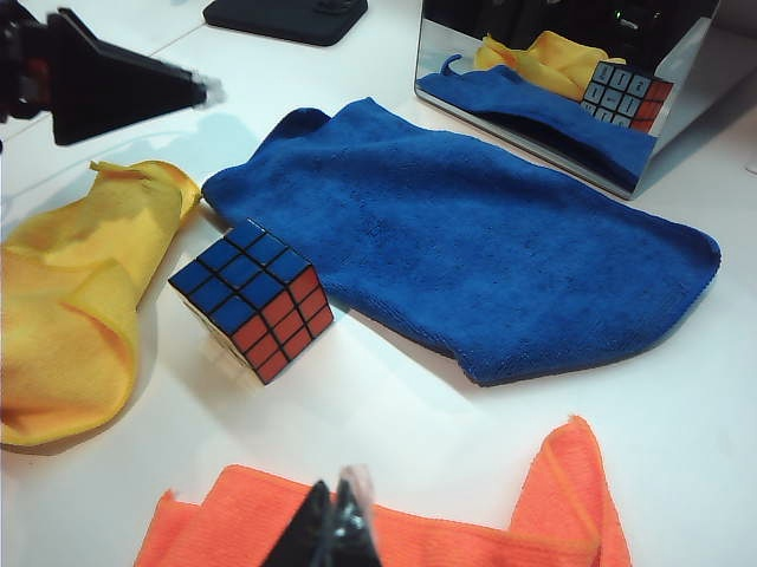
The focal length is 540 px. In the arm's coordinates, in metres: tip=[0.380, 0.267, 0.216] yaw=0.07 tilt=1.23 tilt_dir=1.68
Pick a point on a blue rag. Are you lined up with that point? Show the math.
Blue rag: pixel (485, 254)
Spot straight below the gripper: below the picture
Gap right in the picture ≈ 0.050 m
Gap up in the picture ≈ 0.195 m
Picture right, in the arm's axes = (cos(yaw), sin(yaw)) = (cos(0.07), sin(0.07)) = (0.998, 0.070)
Picture up, in the arm's axes = (-sin(yaw), cos(yaw)) = (-0.070, 0.998)
Move = gap right × picture right + gap up × picture up = 0.050 × (0.998, 0.070) + 0.195 × (-0.070, 0.998) = (0.036, 0.198) m
New position = tip + move = (0.380, 0.267) + (0.036, 0.198) = (0.416, 0.465) m
Length of the move = √(0.036² + 0.198²) = 0.201 m
Lined up (within 0.02 m)? 0.201 ≥ 0.02, so no
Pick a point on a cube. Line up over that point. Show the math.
Cube: pixel (253, 289)
Spot straight below the gripper: below the picture
Gap right in the picture ≈ -0.075 m
Gap up in the picture ≈ 0.140 m
Picture right, in the arm's axes = (cos(yaw), sin(yaw)) = (cos(0.07), sin(0.07)) = (0.998, 0.070)
Picture up, in the arm's axes = (-sin(yaw), cos(yaw)) = (-0.070, 0.998)
Move = gap right × picture right + gap up × picture up = -0.075 × (0.998, 0.070) + 0.140 × (-0.070, 0.998) = (-0.085, 0.134) m
New position = tip + move = (0.380, 0.267) + (-0.085, 0.134) = (0.295, 0.401) m
Length of the move = √((-0.085)² + 0.134²) = 0.159 m
Lined up to begin with (within 0.02 m)? 0.159 ≥ 0.02, so no
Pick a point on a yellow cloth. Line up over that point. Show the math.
Yellow cloth: pixel (79, 262)
Spot straight below the gripper: below the picture
Gap right in the picture ≈ -0.214 m
Gap up in the picture ≈ 0.198 m
Picture right, in the arm's axes = (cos(yaw), sin(yaw)) = (cos(0.07), sin(0.07)) = (0.998, 0.070)
Picture up, in the arm's axes = (-sin(yaw), cos(yaw)) = (-0.070, 0.998)
Move = gap right × picture right + gap up × picture up = -0.214 × (0.998, 0.070) + 0.198 × (-0.070, 0.998) = (-0.227, 0.183) m
New position = tip + move = (0.380, 0.267) + (-0.227, 0.183) = (0.153, 0.450) m
Length of the move = √((-0.227)² + 0.183²) = 0.292 m
Lined up to begin with (within 0.02 m)? 0.292 ≥ 0.02, so no
